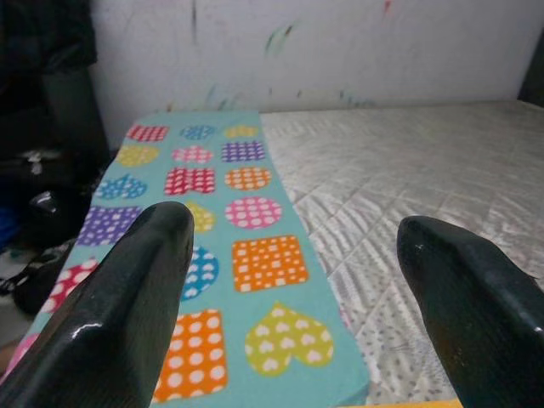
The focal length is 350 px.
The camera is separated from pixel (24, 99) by 92.0 cm.
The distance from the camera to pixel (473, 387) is 6.9 cm.
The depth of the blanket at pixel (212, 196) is 83.7 cm.
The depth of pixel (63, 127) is 101.5 cm.
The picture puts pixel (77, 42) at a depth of 94.8 cm.
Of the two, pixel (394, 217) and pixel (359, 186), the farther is pixel (359, 186).
